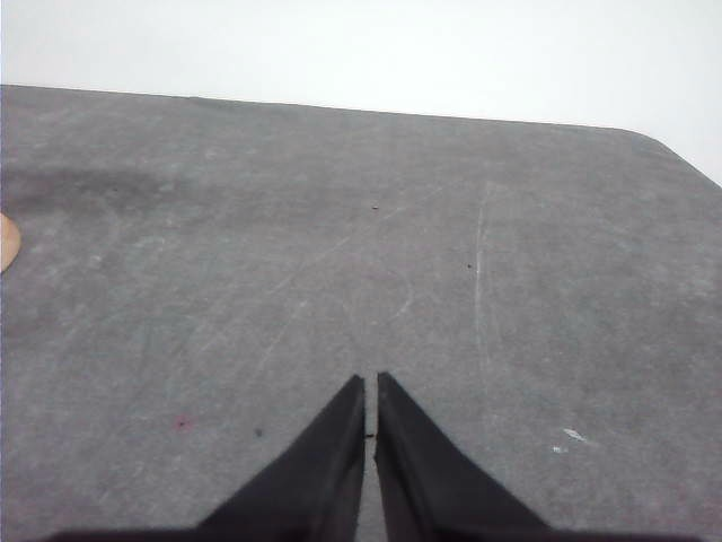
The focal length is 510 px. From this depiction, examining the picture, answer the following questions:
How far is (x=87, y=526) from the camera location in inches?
7.94

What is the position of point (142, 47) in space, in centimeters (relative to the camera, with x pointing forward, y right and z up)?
(65.4, -29.1, 28.2)

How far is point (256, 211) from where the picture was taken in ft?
1.411

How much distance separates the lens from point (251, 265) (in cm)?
36.2

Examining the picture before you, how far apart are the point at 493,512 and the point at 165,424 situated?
0.700 feet

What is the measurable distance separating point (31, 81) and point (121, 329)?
55.8 centimetres

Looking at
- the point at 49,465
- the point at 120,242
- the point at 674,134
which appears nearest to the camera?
the point at 49,465

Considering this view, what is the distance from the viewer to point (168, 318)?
1.011 feet

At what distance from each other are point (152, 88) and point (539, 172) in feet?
1.658

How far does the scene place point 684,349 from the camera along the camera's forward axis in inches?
12.67

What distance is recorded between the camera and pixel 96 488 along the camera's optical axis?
21.5cm

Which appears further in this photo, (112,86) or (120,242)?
(112,86)

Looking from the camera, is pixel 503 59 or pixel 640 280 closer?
pixel 640 280

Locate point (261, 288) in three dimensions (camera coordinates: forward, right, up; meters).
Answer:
(0.341, -0.073, -0.013)

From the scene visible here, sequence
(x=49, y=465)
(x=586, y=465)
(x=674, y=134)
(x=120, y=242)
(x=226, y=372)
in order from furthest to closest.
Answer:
(x=674, y=134) > (x=120, y=242) > (x=226, y=372) > (x=586, y=465) > (x=49, y=465)

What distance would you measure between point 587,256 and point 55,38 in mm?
681

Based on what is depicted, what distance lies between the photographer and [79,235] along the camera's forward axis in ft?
1.240

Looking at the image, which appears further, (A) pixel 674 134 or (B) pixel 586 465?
(A) pixel 674 134

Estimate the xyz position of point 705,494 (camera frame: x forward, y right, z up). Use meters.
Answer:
(0.236, 0.155, -0.104)

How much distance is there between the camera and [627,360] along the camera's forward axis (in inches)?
12.18

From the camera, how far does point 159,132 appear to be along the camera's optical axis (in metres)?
0.567

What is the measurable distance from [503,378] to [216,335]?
167 millimetres

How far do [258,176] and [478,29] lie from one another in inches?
13.85
